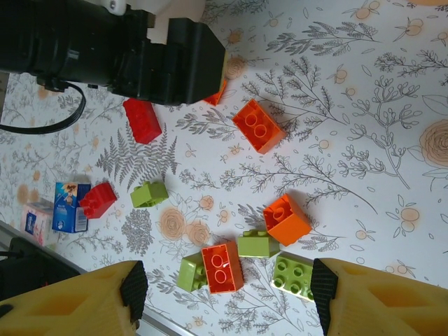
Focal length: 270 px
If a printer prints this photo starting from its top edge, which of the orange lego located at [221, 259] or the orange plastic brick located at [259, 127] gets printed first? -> The orange plastic brick.
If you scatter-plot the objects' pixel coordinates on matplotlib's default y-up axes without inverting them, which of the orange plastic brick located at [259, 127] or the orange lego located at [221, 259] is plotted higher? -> The orange lego.
